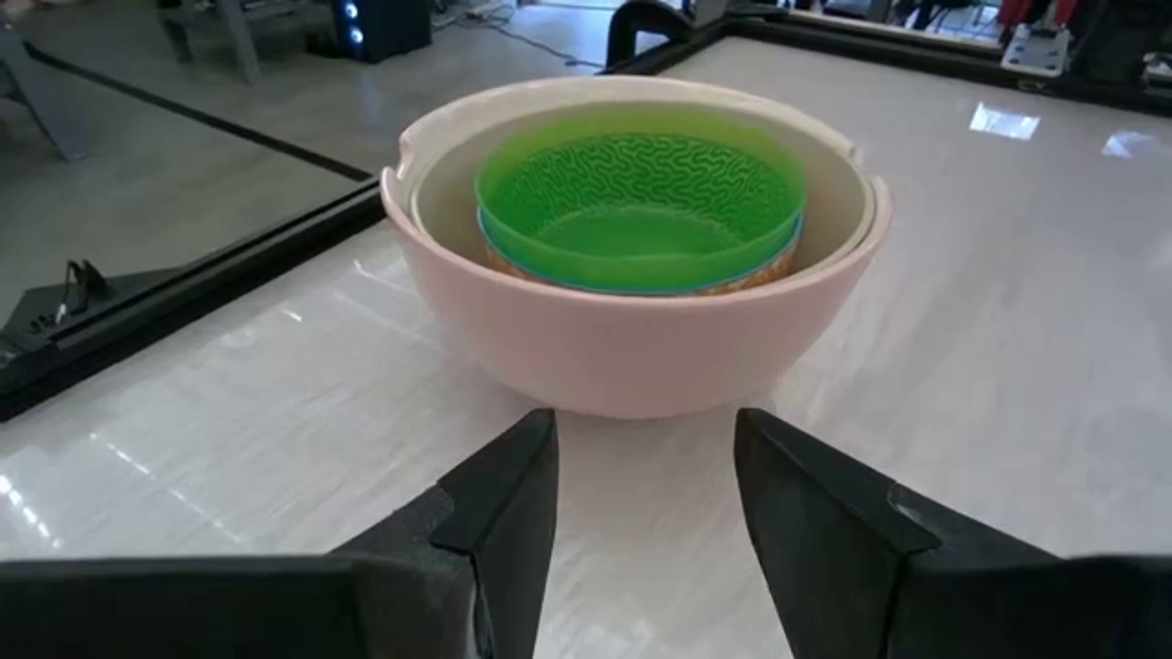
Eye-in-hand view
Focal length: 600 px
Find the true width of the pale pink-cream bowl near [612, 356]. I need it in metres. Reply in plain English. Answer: From the image, the width of the pale pink-cream bowl near [612, 356] is estimated at 0.149 metres.
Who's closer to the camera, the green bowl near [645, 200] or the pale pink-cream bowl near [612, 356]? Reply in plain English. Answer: In the depth comparison of the green bowl near [645, 200] and the pale pink-cream bowl near [612, 356], the closer one is the pale pink-cream bowl.
